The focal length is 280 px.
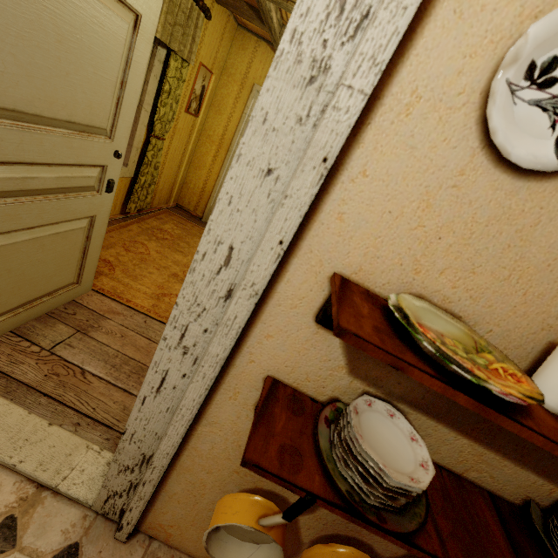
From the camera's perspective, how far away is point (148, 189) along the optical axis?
3.85 meters

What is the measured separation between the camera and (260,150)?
638 mm

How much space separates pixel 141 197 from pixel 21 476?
332cm

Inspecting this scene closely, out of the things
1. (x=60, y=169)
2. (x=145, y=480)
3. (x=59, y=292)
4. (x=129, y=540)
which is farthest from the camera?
(x=59, y=292)

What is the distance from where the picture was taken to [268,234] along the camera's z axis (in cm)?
65

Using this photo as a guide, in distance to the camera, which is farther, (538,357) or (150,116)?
(150,116)

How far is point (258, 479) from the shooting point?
1.05 metres

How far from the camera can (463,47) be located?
53 cm

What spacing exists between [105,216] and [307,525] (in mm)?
2228

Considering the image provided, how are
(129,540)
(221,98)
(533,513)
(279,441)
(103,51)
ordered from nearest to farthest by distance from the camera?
(279,441) < (533,513) < (129,540) < (103,51) < (221,98)

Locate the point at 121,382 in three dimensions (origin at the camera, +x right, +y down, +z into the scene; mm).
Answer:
(-1050, 689, 1861)

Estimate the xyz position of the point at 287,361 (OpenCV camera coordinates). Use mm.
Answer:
(25, 249, 842)

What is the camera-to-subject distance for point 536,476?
0.85 meters

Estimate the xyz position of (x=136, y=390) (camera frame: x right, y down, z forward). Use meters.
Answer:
(-0.95, 0.74, 1.86)

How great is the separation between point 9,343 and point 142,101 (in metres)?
2.74

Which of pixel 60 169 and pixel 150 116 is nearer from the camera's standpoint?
pixel 60 169

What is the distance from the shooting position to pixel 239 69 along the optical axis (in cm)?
425

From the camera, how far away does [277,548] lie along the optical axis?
87cm

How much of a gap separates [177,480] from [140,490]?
134mm

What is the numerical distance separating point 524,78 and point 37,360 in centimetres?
246

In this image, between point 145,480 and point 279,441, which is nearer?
point 279,441

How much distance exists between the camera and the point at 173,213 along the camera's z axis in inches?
187

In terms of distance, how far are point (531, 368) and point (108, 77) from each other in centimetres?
221
